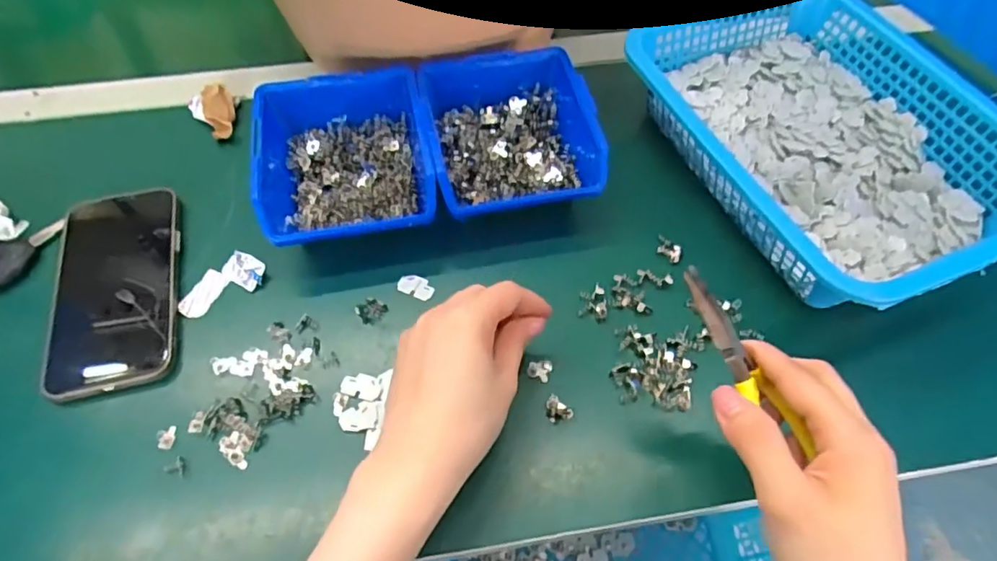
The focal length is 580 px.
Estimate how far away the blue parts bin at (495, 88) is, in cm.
45.1
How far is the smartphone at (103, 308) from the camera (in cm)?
40.0
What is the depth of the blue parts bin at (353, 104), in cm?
43.4
